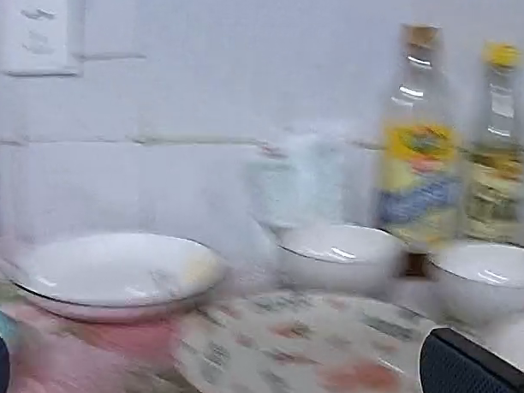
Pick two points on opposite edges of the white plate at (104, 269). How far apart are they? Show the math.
Physical size: about 20.9 cm
Edge pixels: (12, 280), (224, 264)
Apparent size = sqrt((224 - 12)^2 + (280 - 264)^2) = 213 px
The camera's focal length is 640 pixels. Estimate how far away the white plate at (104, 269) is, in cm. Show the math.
Depth = focal length * physical size / apparent size = 640 * 20.9 / 213 = 62.8 cm
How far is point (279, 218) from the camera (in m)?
0.671
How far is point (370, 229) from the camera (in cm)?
63.5
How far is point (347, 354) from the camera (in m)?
0.478
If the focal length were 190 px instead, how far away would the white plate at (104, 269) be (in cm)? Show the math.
Depth = focal length * physical size / apparent size = 190 * 20.9 / 213 = 18.6 cm
